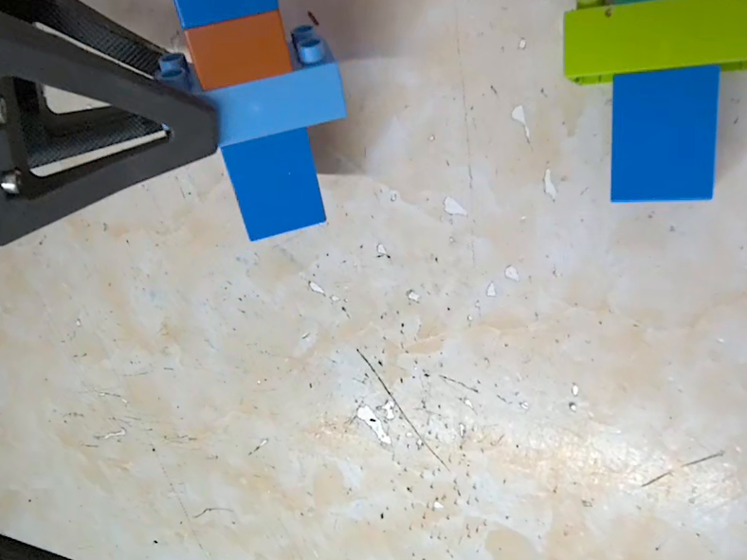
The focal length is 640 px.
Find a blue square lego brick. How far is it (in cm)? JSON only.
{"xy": [662, 155], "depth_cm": 20.5}
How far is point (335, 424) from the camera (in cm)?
31.7
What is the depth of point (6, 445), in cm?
41.5
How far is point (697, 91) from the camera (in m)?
0.197
